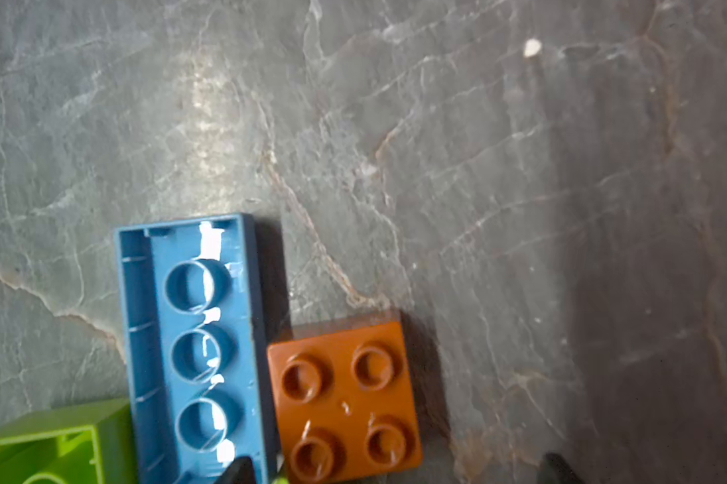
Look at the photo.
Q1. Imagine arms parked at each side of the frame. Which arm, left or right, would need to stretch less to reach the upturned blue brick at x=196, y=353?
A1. left

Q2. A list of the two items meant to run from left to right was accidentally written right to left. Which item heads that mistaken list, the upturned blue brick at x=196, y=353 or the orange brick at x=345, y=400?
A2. the orange brick

